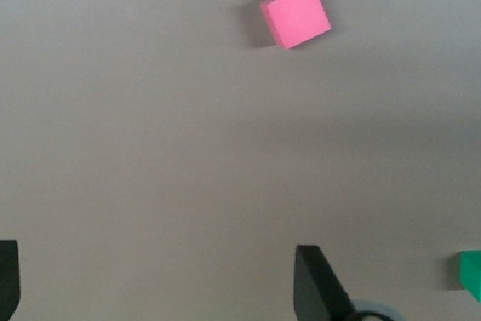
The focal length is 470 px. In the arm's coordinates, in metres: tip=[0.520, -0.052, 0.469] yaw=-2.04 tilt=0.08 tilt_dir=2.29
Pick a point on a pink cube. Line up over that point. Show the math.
Pink cube: pixel (295, 15)
Going straight down, the gripper lands at: (189, 81)
Offset right in the picture ≈ 0.128 m
Offset up in the picture ≈ 0.086 m
Picture right, in the arm's axes = (cos(yaw), sin(yaw)) = (cos(-2.04), sin(-2.04)) = (-0.452, -0.892)
Picture up, in the arm's axes = (-sin(yaw), cos(yaw)) = (0.892, -0.452)
Move = offset right × picture right + offset up × picture up = 0.128 × (-0.452, -0.892) + 0.086 × (0.892, -0.452) = (0.019, -0.153) m
Goal = tip + move = (0.520, -0.052) + (0.019, -0.153) = (0.539, -0.205) m
Length of the move = √(0.019² + (-0.153)²) = 0.154 m
Lined up before the move (within 0.02 m)? 0.154 ≥ 0.02, so no
